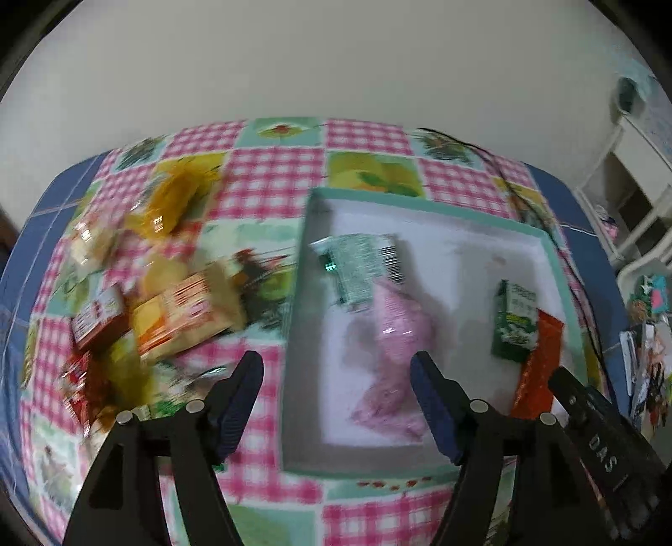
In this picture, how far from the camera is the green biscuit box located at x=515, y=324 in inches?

Approximately 7.0 in

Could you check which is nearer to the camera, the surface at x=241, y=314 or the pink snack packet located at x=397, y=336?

The pink snack packet located at x=397, y=336

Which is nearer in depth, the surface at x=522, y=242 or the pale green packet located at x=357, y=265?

The pale green packet located at x=357, y=265

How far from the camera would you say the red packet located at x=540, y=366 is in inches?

Approximately 6.9 in

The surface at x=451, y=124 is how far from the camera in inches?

Approximately 13.4 in

